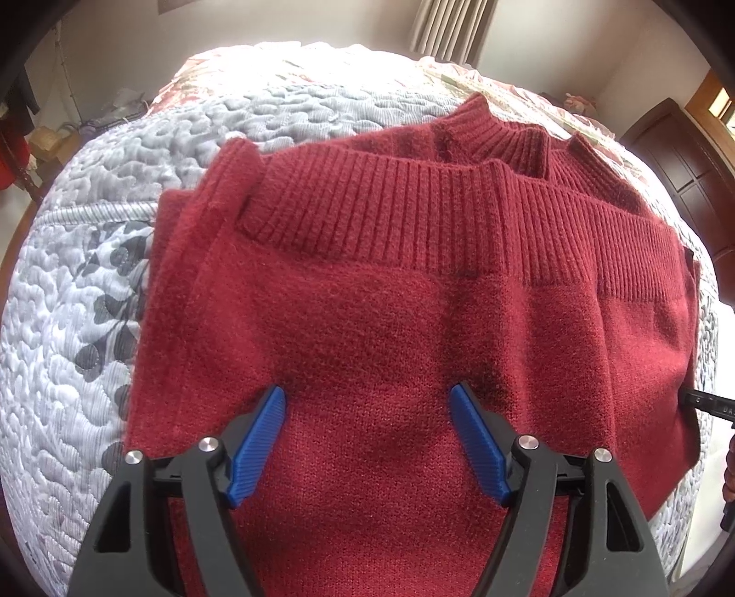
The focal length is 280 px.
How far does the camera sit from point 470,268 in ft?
0.420

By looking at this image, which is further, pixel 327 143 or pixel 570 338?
pixel 327 143

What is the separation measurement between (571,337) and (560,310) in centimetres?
1.6

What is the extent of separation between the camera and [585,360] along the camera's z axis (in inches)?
4.15

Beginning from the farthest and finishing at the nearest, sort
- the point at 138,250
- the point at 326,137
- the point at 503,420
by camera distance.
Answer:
1. the point at 326,137
2. the point at 138,250
3. the point at 503,420

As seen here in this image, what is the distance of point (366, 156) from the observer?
0.143 meters

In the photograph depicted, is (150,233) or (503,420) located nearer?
(503,420)

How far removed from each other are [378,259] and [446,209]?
48 mm

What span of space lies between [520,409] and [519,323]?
0.040 metres

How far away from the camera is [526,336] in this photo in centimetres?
12.0

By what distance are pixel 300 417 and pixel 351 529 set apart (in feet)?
0.174

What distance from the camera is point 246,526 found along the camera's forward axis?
0.089 meters

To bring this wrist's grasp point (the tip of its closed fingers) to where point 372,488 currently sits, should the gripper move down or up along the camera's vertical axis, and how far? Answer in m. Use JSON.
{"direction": "down", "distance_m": 0.036}

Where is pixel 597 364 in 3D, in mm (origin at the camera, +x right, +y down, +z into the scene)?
(114, 26, 102)

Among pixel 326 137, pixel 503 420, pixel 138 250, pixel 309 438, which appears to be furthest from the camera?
pixel 326 137

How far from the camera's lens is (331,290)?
12.5 cm

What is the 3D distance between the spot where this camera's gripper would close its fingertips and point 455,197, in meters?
0.109

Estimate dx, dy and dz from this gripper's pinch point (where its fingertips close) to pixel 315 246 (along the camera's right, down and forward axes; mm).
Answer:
(-24, -66, 0)

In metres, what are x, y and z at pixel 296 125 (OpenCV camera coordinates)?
(-0.051, -0.136, 0.167)

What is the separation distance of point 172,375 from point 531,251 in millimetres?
184

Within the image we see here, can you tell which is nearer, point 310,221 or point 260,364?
point 260,364

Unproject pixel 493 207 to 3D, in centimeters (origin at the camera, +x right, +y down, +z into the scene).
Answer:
(6.6, -5.5, 12.9)

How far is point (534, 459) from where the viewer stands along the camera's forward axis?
0.063 metres

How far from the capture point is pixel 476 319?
0.120m

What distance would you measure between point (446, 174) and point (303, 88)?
16.5 cm

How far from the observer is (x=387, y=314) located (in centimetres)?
12.3

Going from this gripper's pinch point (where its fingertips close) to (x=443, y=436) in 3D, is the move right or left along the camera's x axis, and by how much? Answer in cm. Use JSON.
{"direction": "right", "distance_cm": 3.2}
